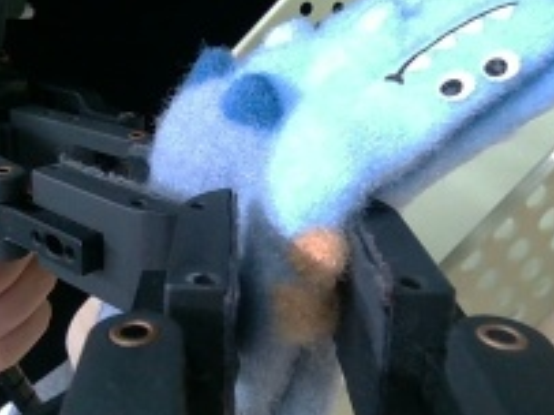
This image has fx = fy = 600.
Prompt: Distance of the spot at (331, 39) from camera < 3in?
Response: no

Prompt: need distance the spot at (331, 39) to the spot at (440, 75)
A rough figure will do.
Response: ~1in

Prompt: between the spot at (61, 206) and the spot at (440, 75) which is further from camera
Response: the spot at (61, 206)

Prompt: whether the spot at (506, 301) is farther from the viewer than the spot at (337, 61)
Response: yes

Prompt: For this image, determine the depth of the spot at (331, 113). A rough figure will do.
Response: ~4in

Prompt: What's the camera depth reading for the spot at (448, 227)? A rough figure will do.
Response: ~12in

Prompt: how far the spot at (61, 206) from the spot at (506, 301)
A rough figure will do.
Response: ~7in

